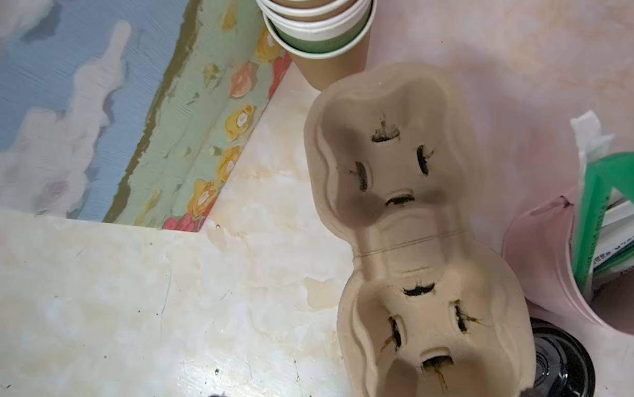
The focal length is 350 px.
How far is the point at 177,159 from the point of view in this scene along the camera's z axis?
283 mm

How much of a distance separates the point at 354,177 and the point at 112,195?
0.152m

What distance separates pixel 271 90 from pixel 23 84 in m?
0.214

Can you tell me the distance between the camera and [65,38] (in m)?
0.176

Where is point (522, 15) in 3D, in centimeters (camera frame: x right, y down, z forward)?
(21.4, -17.8, 33.9)

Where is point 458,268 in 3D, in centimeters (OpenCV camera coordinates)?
(9.3, 4.3, 21.6)

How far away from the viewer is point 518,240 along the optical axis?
267mm

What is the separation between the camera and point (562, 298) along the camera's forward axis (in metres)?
0.211

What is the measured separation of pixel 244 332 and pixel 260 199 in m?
0.118

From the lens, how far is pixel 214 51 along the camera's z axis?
10.44 inches

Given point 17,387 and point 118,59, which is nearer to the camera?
point 118,59

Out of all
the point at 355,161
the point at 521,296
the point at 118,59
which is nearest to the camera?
the point at 521,296

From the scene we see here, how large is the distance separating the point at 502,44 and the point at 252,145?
0.896 ft

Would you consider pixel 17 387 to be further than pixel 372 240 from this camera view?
Yes

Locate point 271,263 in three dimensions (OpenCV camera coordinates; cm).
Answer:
(-4.0, 5.9, 34.3)

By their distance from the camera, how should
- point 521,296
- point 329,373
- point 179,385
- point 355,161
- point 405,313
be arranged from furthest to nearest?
1. point 179,385
2. point 329,373
3. point 355,161
4. point 405,313
5. point 521,296

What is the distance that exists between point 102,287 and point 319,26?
1.004 feet

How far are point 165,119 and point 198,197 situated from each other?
95mm

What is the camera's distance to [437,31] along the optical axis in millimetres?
352

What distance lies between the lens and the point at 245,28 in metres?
0.284

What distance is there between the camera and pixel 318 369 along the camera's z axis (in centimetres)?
31.9

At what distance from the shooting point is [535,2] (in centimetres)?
33.9

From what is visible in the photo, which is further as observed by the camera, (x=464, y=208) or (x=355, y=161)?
(x=355, y=161)
